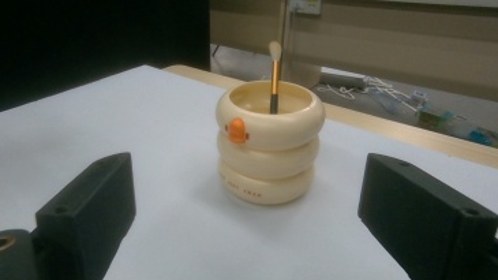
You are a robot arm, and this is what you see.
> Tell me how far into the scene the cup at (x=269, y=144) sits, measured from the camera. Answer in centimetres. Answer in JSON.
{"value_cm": 25.2}
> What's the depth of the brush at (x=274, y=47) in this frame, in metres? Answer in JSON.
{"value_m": 0.303}
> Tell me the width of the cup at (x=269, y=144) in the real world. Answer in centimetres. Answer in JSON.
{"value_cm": 9.4}
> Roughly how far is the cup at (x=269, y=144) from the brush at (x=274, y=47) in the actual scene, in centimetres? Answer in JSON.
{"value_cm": 11.3}
